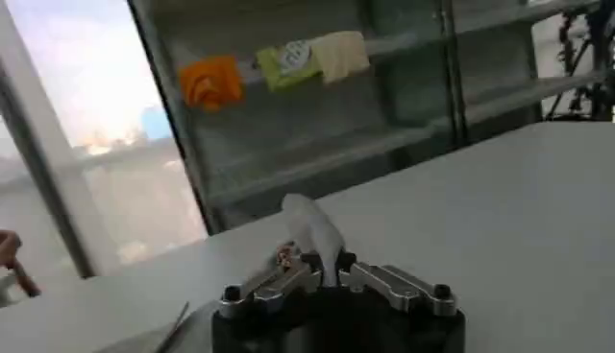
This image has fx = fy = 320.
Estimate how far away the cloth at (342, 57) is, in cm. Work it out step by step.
Real size ≈ 15.3 cm
Endpoints: (334, 33), (348, 75)
Size in pixels = √((348 - 334)² + (75 - 33)²) = 44 px
Depth = focal length · real size / size in pixels = 320 · 15.3 / 44 = 111.3 cm
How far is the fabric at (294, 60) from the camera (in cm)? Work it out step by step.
Real size ≈ 18.4 cm
Endpoints: (263, 73), (312, 53)
Size in pixels = √((312 - 263)² + (73 - 53)²) = 53 px
Depth = focal length · real size / size in pixels = 320 · 18.4 / 53 = 111.1 cm
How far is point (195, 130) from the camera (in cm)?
136.9
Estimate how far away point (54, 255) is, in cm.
151.6
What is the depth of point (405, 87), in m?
1.393
